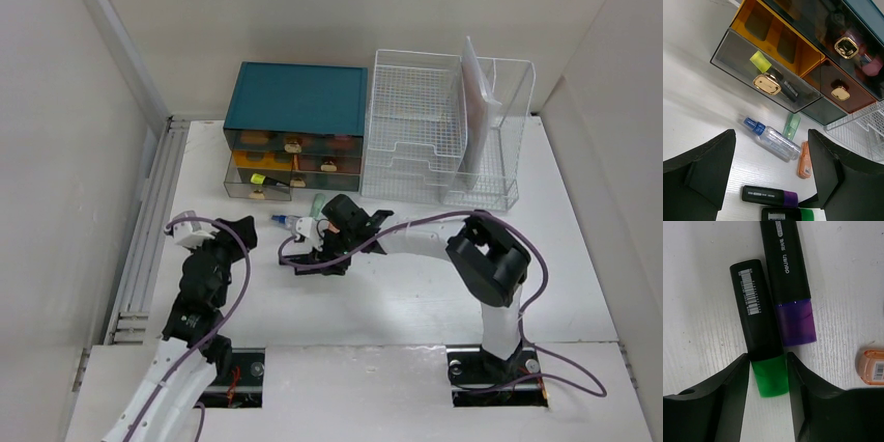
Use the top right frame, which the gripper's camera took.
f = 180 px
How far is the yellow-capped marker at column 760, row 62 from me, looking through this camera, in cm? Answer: 29.0 cm
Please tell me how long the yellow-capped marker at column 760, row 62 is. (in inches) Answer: 1.3 in
